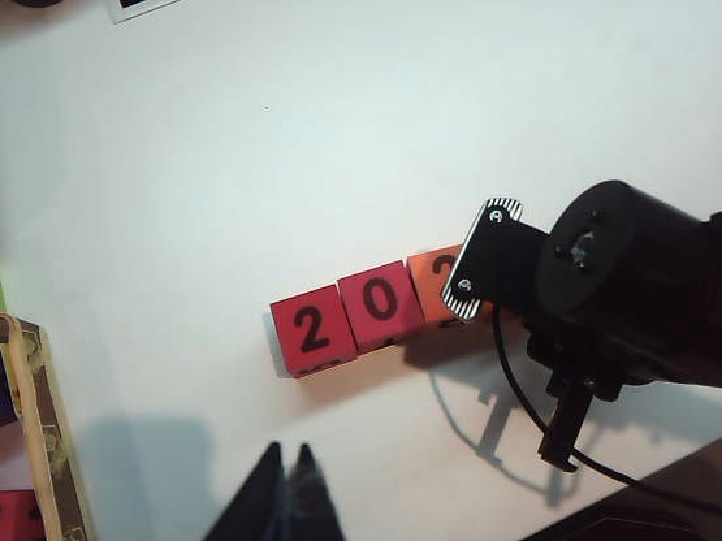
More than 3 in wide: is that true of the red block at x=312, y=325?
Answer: no
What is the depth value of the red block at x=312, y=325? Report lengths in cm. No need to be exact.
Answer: Estimated at 42 cm.
